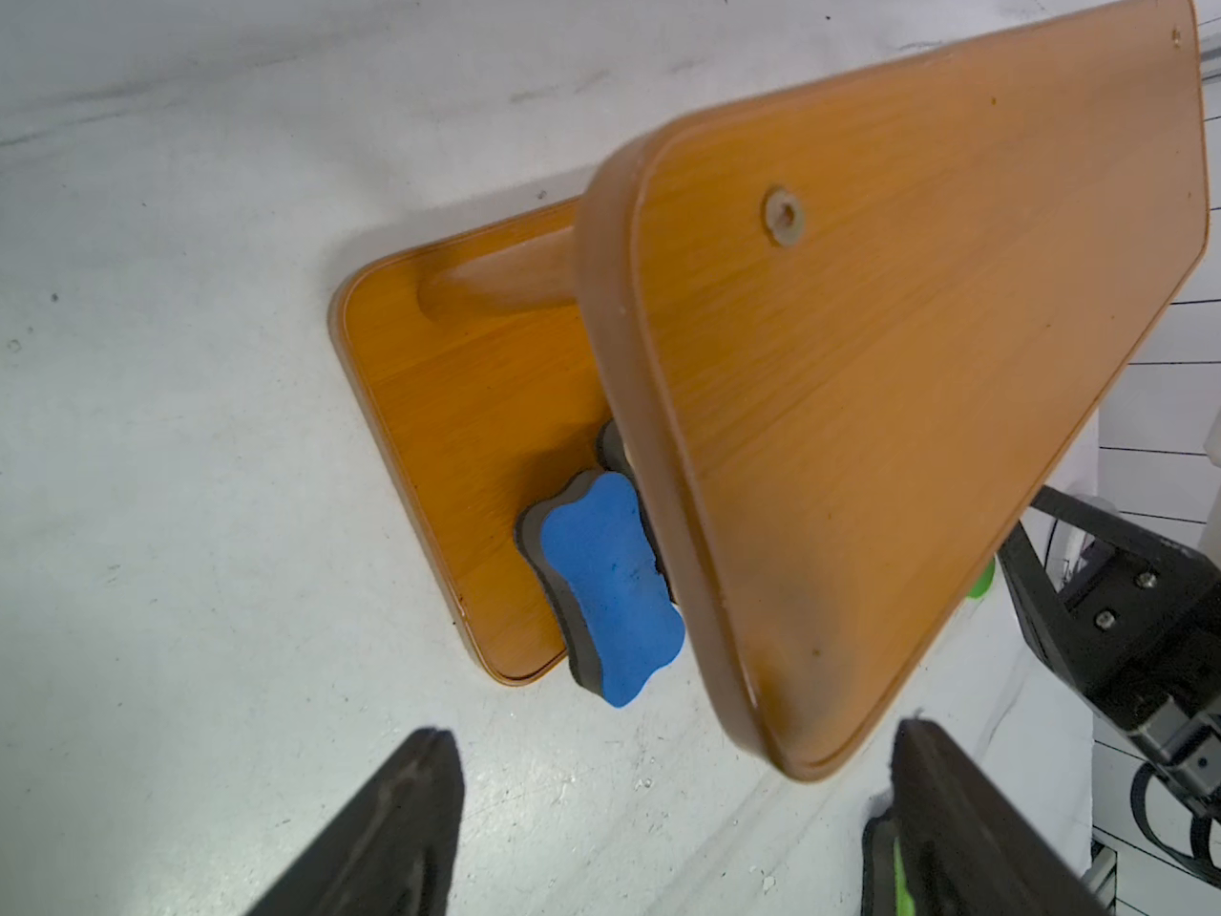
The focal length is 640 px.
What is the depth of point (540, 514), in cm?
20.8
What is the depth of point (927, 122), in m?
0.121
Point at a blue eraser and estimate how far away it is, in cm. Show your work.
Pixel: (584, 546)
Edges: (565, 489), (645, 680)
Apparent size = √((645 − 565)² + (680 − 489)²) = 207 px
True size ≈ 6.9 cm
Distance = focal length × true size ÷ apparent size = 640 × 6.9 ÷ 207 = 21.3 cm
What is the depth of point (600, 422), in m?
0.239
